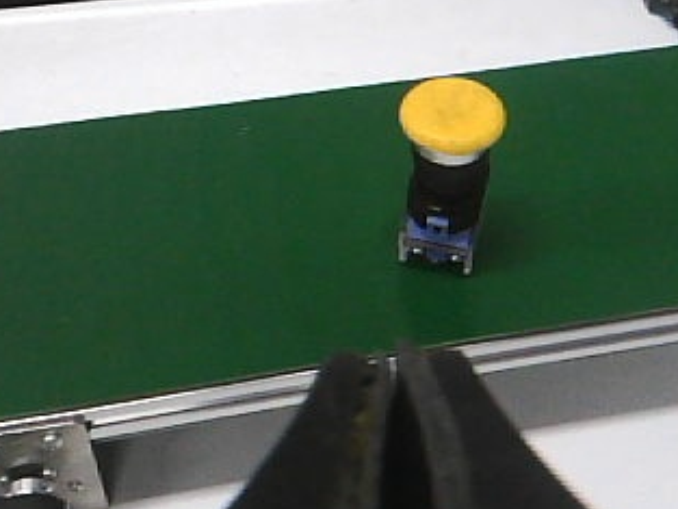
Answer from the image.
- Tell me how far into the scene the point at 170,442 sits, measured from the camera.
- 17.8 in
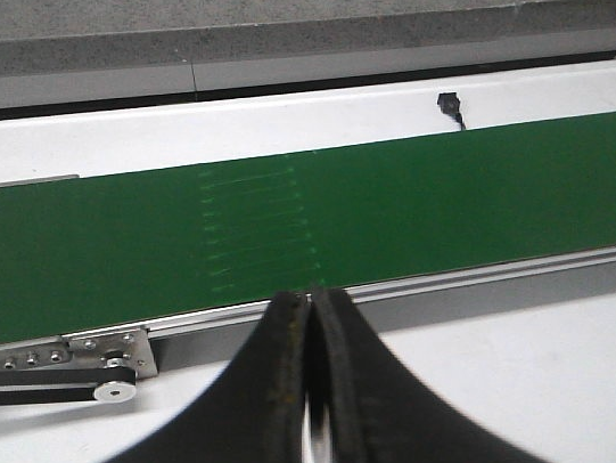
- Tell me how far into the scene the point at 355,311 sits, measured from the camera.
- 4.2 in
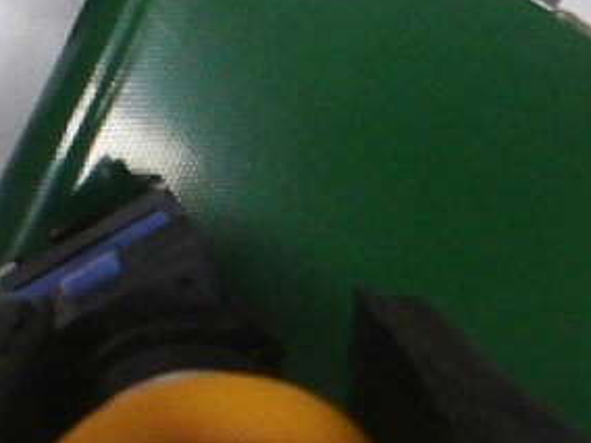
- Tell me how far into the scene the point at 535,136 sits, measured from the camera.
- 7.9 in
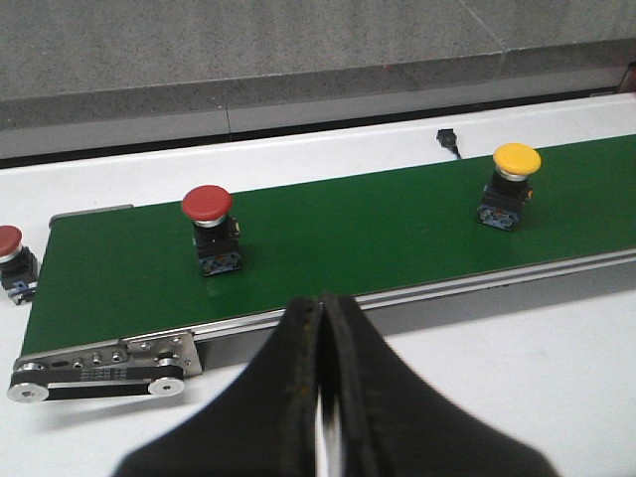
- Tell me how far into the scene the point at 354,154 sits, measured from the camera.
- 25.4 in
